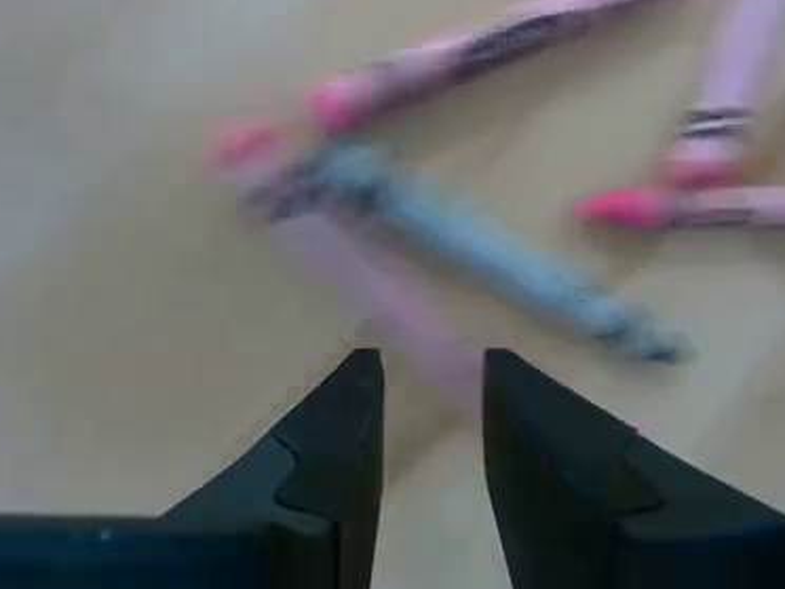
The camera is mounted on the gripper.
1. In a top-to-bottom list of what's in the photo, would the grey-blue crayon at (528,277) be placed after the pink crayon at (355,98)?
yes
2. Which way should I slide the crop box to centre the grey-blue crayon at (528,277), left or right?
right
3. If you covered the left half of this photo with your hand, would most of the grey-blue crayon at (528,277) still be visible?
yes
